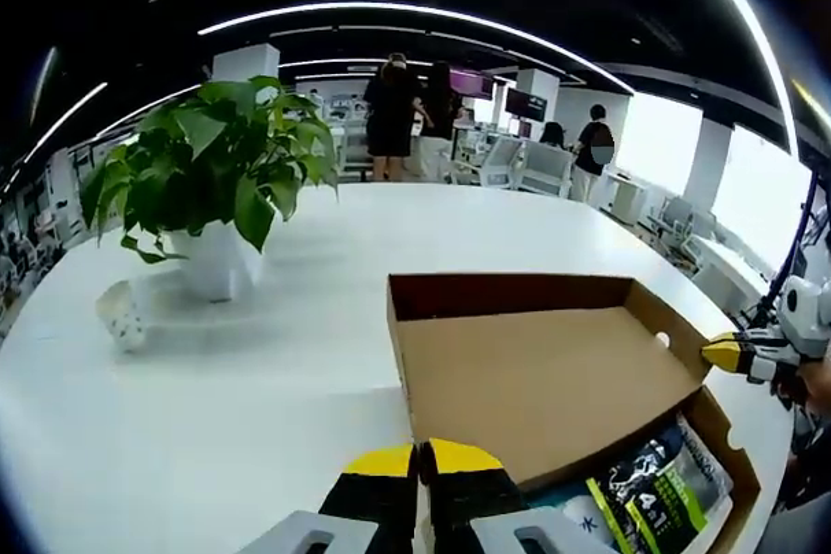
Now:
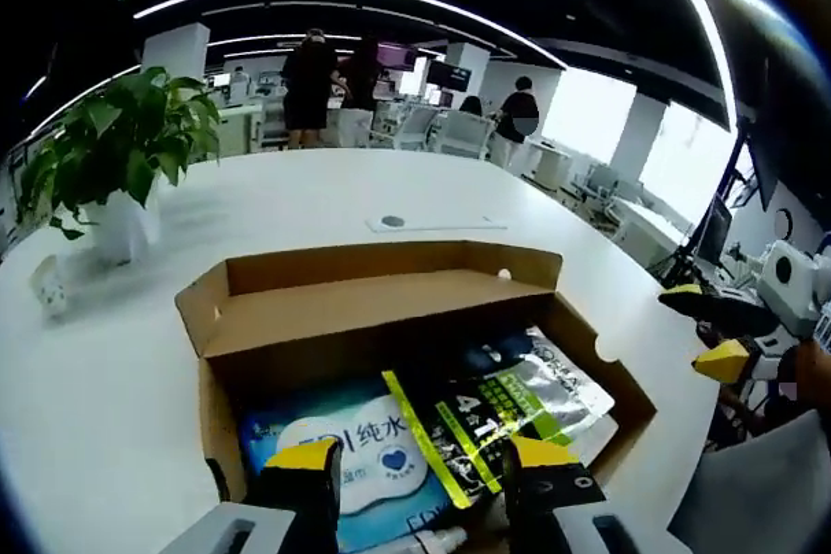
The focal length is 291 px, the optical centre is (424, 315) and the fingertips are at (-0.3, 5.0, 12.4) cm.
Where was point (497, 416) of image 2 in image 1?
[667, 509]
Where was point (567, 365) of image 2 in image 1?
[706, 454]
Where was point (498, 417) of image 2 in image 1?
[668, 510]
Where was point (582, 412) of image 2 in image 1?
[716, 497]
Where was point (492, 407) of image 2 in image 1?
[664, 502]
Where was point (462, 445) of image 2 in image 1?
[646, 538]
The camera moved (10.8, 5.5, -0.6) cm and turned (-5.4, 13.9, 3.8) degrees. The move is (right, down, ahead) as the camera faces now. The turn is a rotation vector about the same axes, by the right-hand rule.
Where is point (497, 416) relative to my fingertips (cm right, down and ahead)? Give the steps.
Match in image 1: (667, 509)
Lens distortion: too large to triangulate
Depth by eye ≈ 18.2 cm
Right of the camera ≈ 4.8 cm
Down from the camera ≈ 6.7 cm
From the fingertips = (right, down, depth) - fingertips = (4.8, 6.7, 18.2) - (-0.3, 5.0, 12.4) = (5.1, 1.7, 5.8) cm
Would the fingertips close on that exact spot? no
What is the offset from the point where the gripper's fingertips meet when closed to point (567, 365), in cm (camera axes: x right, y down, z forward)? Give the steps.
Match in image 1: (706, 454)
Lens distortion: too large to triangulate
Depth by eye ≈ 22.8 cm
Right of the camera ≈ 12.3 cm
Down from the camera ≈ 4.3 cm
From the fingertips = (right, down, depth) - fingertips = (12.3, 4.3, 22.8) - (-0.3, 5.0, 12.4) = (12.6, -0.7, 10.4) cm
Would the fingertips close on that exact spot? no
